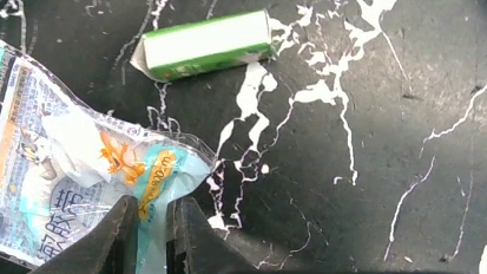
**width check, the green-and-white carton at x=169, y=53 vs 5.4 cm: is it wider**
no

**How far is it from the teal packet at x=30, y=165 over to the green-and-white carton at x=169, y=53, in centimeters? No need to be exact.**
~9 cm

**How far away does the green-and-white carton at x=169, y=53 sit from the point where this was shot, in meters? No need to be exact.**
~0.21 m

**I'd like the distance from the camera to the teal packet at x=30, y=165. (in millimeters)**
~150 mm

